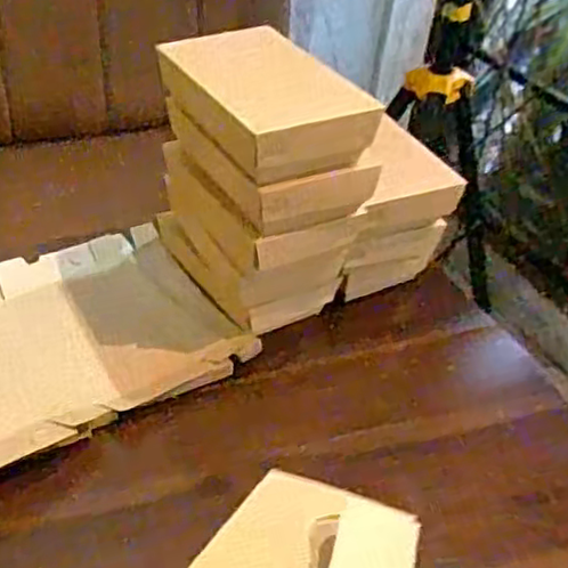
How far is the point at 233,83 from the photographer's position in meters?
0.62

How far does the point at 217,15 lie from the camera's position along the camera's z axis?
151.8 centimetres

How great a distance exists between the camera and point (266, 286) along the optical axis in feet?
2.26

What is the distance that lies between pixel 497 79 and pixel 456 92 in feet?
1.38

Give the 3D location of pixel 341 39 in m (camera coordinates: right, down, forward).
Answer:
(0.120, -0.550, 1.796)

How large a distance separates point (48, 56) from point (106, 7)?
0.14 meters

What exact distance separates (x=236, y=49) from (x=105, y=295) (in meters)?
0.27

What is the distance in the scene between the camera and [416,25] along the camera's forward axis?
72.66 inches

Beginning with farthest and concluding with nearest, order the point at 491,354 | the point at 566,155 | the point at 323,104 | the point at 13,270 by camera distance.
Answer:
the point at 566,155, the point at 13,270, the point at 491,354, the point at 323,104

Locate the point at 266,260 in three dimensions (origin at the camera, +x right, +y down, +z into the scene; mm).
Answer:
(-17, -19, 638)

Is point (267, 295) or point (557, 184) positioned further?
point (557, 184)

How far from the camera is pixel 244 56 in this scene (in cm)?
65.9

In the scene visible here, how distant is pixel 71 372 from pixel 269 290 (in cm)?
19.3

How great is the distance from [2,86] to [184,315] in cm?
87.4

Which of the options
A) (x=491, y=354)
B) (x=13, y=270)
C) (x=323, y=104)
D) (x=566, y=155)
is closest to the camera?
(x=323, y=104)

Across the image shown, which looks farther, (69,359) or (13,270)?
(13,270)

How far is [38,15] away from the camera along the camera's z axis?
1376 mm

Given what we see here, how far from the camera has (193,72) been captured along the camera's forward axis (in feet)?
2.06

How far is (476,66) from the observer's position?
1843mm

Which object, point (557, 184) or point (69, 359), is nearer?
point (69, 359)

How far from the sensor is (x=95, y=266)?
79.3cm

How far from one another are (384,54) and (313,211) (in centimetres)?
134.1

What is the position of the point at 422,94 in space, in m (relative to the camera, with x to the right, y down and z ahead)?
(0.242, -0.344, 1.473)
